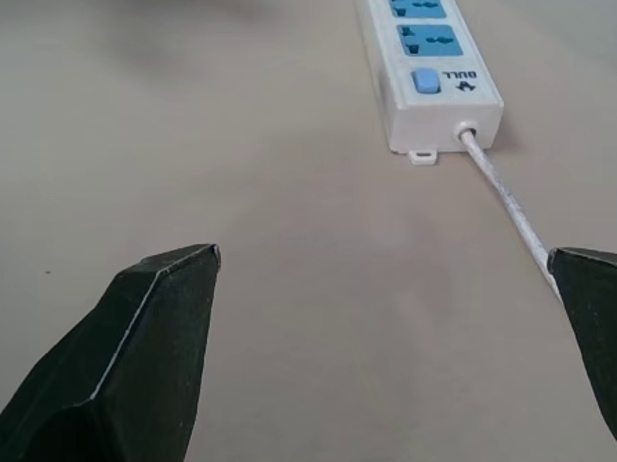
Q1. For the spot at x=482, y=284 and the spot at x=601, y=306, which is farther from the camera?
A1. spot at x=482, y=284

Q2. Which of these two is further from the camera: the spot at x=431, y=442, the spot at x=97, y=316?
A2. spot at x=431, y=442

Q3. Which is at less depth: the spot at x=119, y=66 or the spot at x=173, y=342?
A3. spot at x=173, y=342

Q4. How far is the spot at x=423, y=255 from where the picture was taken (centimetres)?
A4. 25.3

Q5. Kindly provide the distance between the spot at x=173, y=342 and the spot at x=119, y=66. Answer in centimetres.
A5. 29.3

